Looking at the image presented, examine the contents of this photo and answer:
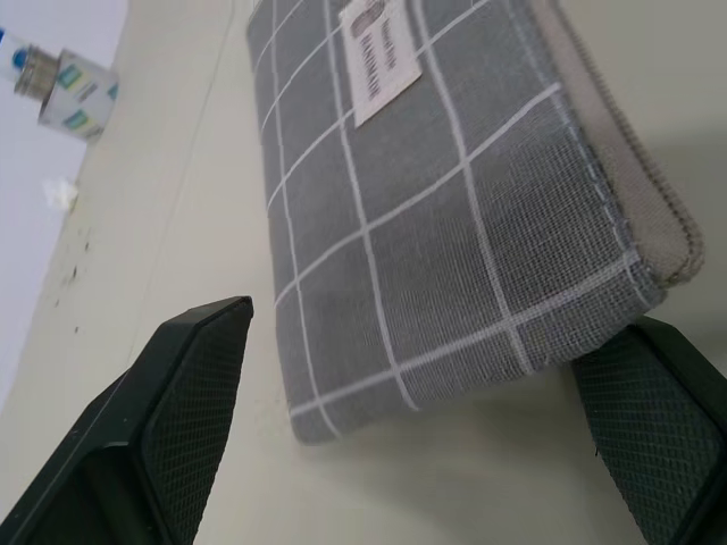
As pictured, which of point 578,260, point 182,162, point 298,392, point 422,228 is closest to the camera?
point 578,260

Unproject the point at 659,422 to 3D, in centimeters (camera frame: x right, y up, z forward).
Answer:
(4.5, -2.3, 6.8)

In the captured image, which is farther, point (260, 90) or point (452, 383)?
point (260, 90)

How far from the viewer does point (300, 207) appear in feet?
0.48

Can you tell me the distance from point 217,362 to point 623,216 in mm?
72

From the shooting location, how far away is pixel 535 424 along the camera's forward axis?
0.295 ft

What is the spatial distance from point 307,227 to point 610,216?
0.09 meters

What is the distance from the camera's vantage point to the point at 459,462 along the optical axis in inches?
3.96

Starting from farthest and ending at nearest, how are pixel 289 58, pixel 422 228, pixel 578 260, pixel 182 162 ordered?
pixel 182 162
pixel 289 58
pixel 422 228
pixel 578 260

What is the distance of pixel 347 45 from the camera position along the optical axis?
0.14m

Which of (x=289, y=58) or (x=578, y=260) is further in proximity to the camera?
(x=289, y=58)

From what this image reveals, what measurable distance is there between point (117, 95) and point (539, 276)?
574 millimetres

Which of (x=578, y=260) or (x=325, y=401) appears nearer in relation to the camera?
(x=578, y=260)

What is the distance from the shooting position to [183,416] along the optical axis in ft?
0.22

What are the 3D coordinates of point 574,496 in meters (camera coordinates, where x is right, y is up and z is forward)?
(0.040, -0.042, 0.083)

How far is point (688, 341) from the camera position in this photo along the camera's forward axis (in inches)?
2.74

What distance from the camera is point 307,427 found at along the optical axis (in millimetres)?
130

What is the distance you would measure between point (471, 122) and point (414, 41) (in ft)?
0.13

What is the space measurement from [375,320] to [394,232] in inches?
0.88

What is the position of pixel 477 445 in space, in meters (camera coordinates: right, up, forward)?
(0.025, -0.038, 0.098)

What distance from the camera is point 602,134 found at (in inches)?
3.01

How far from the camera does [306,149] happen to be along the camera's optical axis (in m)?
0.15

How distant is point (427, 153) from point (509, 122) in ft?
0.07
